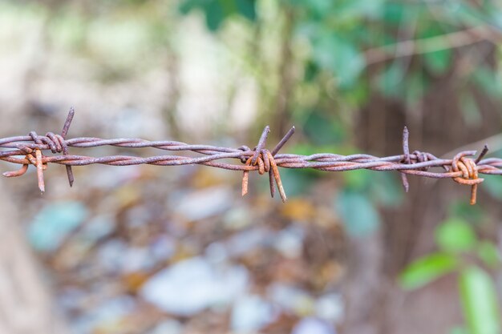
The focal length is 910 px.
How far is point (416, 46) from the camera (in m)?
0.70
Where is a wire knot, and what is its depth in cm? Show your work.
Position in the image: (264, 162)
Edge pixels: (268, 126), (270, 195)
Span in the image = sqrt((270 - 268)^2 + (195 - 126)^2) = 69 px
True span ≈ 3.3 cm
Distance from the camera = focal length * true span / span in the image = 910 * 3.3 / 69 = 43.5 cm
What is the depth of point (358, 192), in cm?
69.5
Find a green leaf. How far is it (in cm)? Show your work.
Position in the image: (427, 270)
Edge pixels: (399, 282), (455, 258)
Span in the image = sqrt((455 - 399)^2 + (282 - 258)^2) = 61 px
True span ≈ 4.3 cm
Distance from the camera = focal length * true span / span in the image = 910 * 4.3 / 61 = 64.1 cm
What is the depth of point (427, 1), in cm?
65.7
